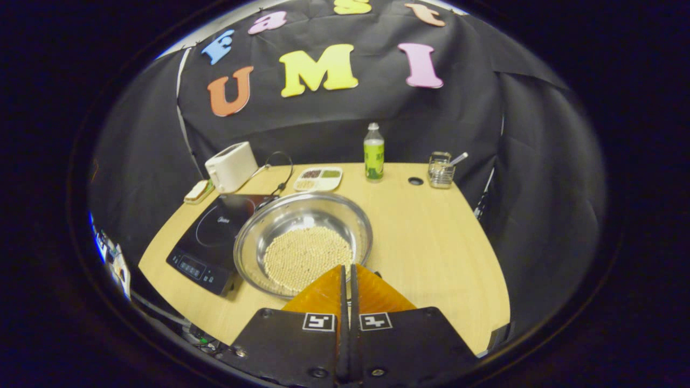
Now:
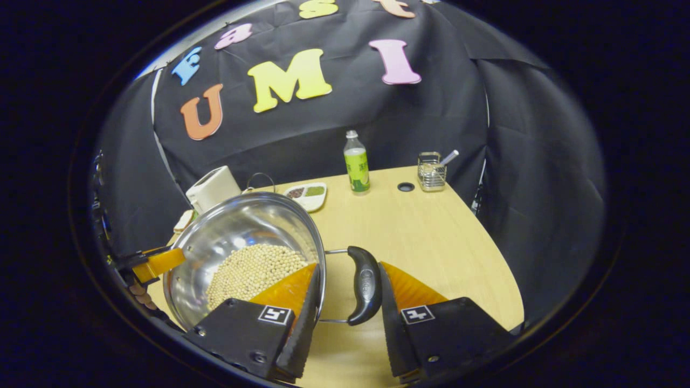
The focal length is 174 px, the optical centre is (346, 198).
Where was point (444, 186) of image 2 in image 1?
[450, 185]
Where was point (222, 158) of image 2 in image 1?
[243, 134]
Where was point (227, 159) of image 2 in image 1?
[248, 136]
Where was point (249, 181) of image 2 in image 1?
[268, 158]
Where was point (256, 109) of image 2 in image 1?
[284, 93]
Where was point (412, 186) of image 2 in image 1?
[421, 181]
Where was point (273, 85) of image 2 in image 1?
[302, 74]
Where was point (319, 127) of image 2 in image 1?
[342, 117]
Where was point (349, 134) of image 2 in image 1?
[371, 126]
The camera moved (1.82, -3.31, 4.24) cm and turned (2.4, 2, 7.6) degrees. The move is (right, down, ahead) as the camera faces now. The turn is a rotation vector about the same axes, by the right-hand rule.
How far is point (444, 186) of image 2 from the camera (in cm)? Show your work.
In image 1: (450, 185)
Lens distortion: too large to triangulate
Depth: about 46.9 cm
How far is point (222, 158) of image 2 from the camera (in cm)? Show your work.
In image 1: (243, 134)
Lens distortion: too large to triangulate
Depth: about 73.0 cm
